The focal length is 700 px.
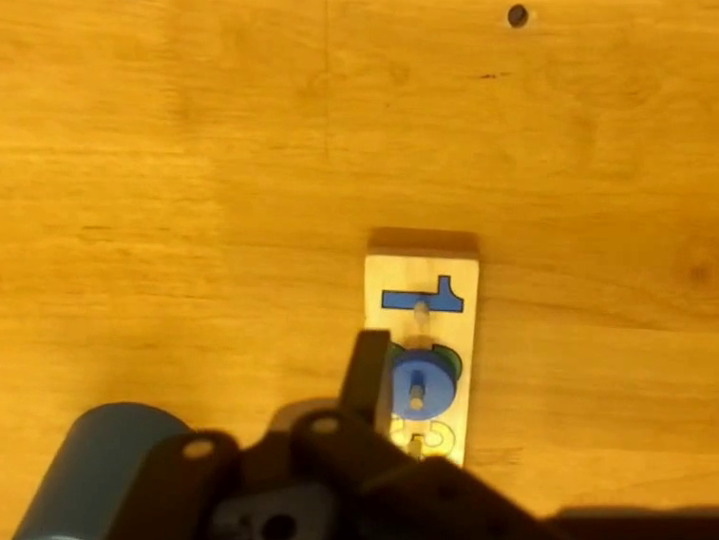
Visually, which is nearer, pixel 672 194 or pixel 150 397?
pixel 672 194

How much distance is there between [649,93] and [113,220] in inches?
9.81

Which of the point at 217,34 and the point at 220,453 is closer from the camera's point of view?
the point at 220,453

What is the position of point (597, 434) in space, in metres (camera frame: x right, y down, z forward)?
(0.130, 0.090, 0.366)

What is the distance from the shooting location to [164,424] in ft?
1.250

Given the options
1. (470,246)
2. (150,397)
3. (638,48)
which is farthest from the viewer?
(150,397)

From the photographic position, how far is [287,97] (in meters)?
0.310

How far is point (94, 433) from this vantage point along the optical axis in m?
0.371

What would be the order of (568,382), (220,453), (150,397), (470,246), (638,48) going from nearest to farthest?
1. (220,453)
2. (638,48)
3. (470,246)
4. (568,382)
5. (150,397)

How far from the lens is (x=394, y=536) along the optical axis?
91 millimetres

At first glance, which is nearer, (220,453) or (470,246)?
(220,453)

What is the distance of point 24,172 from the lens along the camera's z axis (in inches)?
13.33

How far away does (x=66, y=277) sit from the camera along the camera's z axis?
0.359 metres

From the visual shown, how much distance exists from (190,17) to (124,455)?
0.208 meters

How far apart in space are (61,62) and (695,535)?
309 mm

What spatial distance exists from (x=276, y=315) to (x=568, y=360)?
0.492 feet

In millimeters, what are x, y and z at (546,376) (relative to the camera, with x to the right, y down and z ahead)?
(98, 56, 354)

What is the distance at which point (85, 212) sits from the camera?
1.126 feet

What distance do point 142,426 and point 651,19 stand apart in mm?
311

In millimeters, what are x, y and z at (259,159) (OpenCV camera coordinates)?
(-44, -50, 322)

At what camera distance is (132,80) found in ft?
1.033

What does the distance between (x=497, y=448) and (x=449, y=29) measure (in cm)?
22.0

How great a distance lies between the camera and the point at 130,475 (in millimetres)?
351
